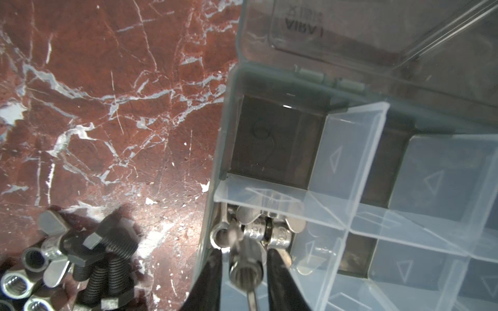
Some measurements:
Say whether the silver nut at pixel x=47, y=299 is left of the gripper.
Yes.

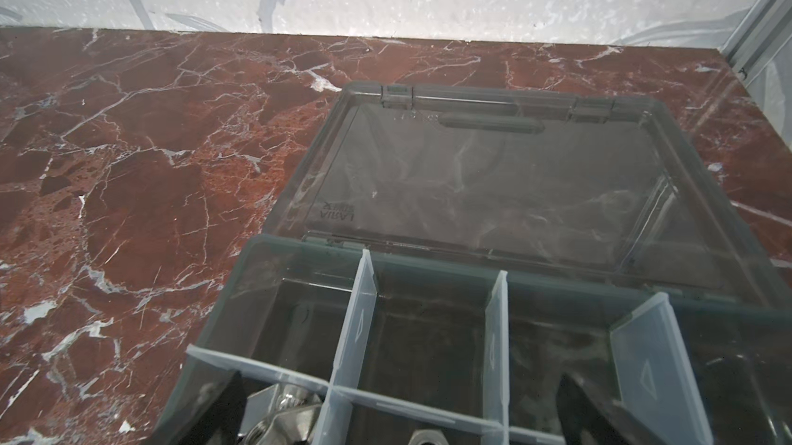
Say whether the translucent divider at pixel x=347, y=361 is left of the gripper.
Yes.

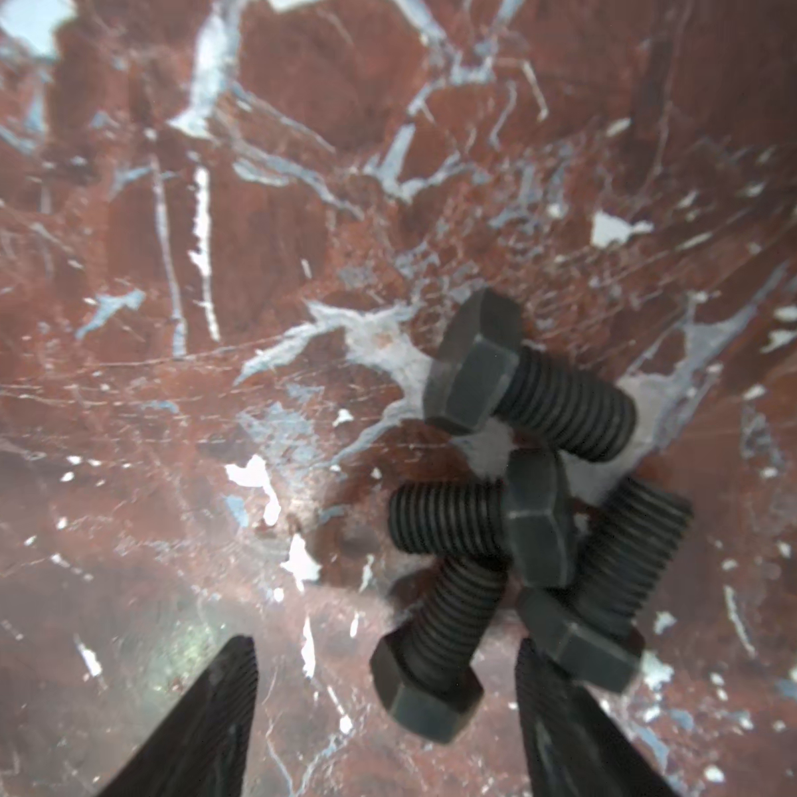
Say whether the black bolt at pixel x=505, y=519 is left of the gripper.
No.

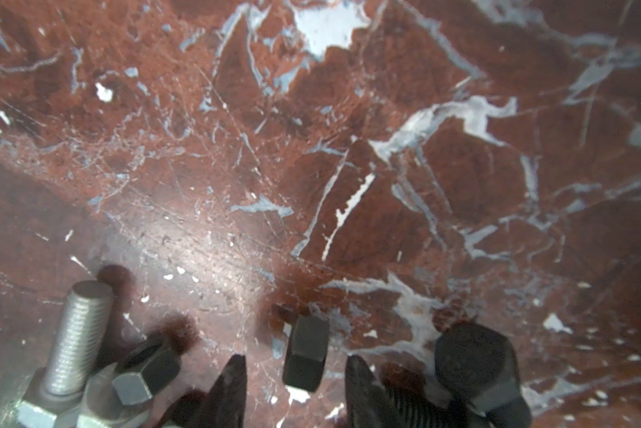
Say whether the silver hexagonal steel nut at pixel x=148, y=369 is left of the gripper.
Yes.

